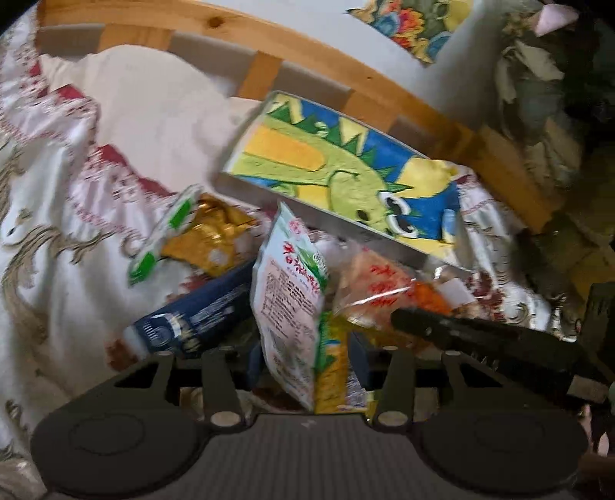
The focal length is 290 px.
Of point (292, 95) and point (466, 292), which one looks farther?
point (292, 95)

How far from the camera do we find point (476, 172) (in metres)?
0.597

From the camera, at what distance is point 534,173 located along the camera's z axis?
0.452 meters

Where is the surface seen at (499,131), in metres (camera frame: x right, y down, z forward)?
(0.501, -0.357, 0.566)

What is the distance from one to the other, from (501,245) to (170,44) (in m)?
0.639

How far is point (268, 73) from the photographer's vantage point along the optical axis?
0.384m

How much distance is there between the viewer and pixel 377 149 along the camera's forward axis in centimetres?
46.6

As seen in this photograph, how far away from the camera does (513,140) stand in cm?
50.0

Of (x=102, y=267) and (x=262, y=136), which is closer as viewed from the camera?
(x=102, y=267)

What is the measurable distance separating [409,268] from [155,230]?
292 millimetres

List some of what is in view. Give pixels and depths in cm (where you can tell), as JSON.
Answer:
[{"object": "gold packet", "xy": [207, 234], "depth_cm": 24.0}, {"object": "green-striped packet", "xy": [161, 239], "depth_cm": 21.3}, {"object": "white-and-green snack packet", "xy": [291, 292]}, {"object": "dark blue box", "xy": [200, 315], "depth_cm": 18.4}]

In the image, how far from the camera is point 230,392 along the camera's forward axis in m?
0.071

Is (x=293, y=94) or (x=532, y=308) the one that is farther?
(x=293, y=94)

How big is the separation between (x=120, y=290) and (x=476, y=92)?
836 mm

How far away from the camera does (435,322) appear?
7.16 inches

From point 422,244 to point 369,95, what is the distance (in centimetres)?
30.4

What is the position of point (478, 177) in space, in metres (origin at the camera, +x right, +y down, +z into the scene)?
(0.422, -0.224, 0.596)

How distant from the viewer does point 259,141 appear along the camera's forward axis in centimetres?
37.3
